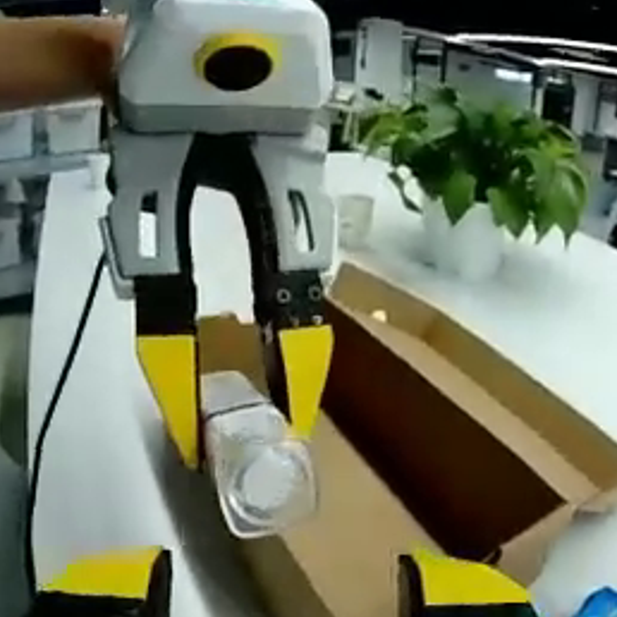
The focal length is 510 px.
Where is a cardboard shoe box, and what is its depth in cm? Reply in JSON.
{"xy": [446, 450], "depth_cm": 32.9}
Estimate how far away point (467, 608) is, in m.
0.076
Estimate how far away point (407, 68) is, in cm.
555.4
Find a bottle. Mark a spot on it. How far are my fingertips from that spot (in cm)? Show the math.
Where the fingertips would meet: pixel (324, 524), depth ~ 12.8 cm
Bottle: pixel (261, 462), depth ~ 13.6 cm
Ahead = object depth - fingertip depth = 13.6 - 12.8 = 0.8 cm
Right of the fingertips ~ -1.7 cm
Down from the fingertips ~ -1.5 cm
Distance = sqrt(ahead**2 + right**2 + down**2) = sqrt(0.8**2 + (-1.7)**2 + (-1.5)**2) = 2.4 cm
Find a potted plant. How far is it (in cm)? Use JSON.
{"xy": [493, 168], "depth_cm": 64.9}
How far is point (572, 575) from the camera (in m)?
0.282
